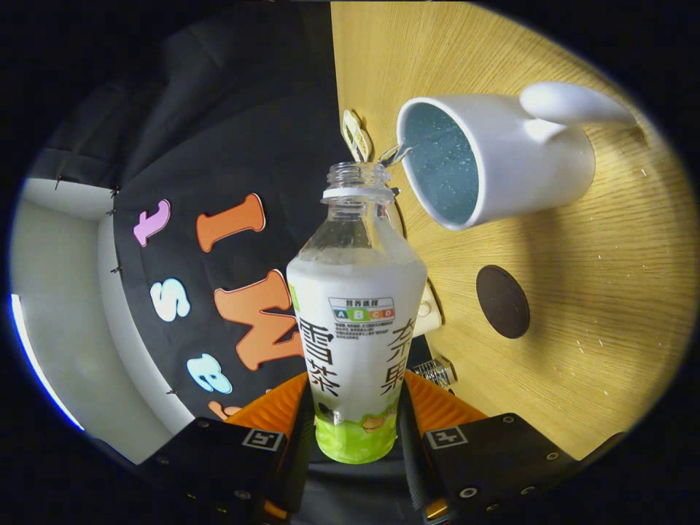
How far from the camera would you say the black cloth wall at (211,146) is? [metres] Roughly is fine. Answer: approximately 0.78 m
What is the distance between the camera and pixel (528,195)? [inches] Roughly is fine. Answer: approximately 3 in
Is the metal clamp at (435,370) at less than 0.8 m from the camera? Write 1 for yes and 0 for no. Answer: 1
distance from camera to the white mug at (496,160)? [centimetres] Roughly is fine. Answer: approximately 7 cm
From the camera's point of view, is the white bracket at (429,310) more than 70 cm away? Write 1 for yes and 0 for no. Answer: 0
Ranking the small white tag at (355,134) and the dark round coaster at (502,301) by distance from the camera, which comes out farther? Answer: the small white tag
